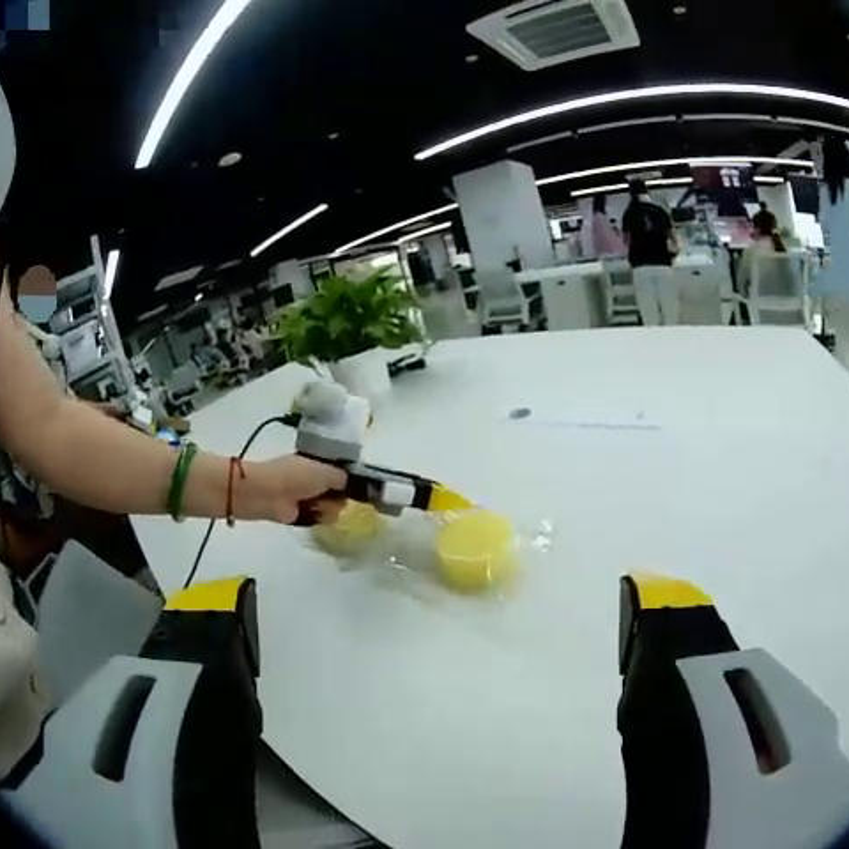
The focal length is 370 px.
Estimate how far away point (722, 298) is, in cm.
230.8
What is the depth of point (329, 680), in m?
0.255
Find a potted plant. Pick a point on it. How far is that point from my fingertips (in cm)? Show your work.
Where the fingertips would meet: pixel (468, 571), depth ~ 12.8 cm
Potted plant: pixel (342, 328), depth ~ 78.8 cm
Forward = object depth - fingertip depth = 78.8 - 12.8 = 66.0 cm
Right of the fingertips ~ -22.1 cm
Down from the fingertips ~ -25.5 cm
Straight-line distance = sqrt(forward**2 + right**2 + down**2) = sqrt(66.0**2 + (-22.1)**2 + (-25.5)**2) = 74.1 cm
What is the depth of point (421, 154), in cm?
375.8
